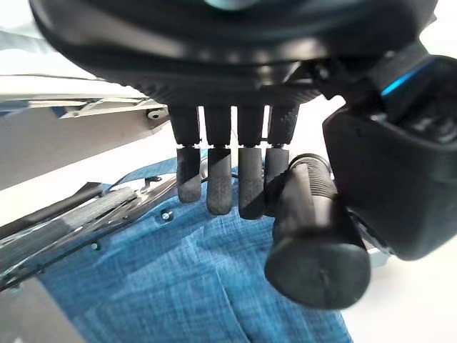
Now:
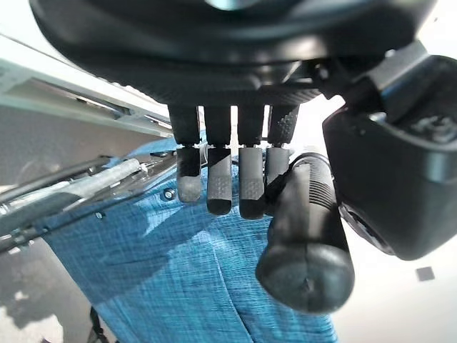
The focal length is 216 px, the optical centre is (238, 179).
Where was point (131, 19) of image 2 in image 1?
on the gripper
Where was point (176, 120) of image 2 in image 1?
on the gripper
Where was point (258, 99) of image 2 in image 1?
on the gripper
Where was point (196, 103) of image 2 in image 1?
on the gripper
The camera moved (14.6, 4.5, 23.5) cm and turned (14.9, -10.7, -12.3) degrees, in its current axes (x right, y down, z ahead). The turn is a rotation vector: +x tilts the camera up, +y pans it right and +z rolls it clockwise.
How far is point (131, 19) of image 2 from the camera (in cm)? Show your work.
Same point in image 1: it moves with the camera, so can't triangulate
Depth by eye ≈ 4.5 cm
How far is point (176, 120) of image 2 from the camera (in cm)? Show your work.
Same point in image 1: it moves with the camera, so can't triangulate
Depth by eye ≈ 11.4 cm
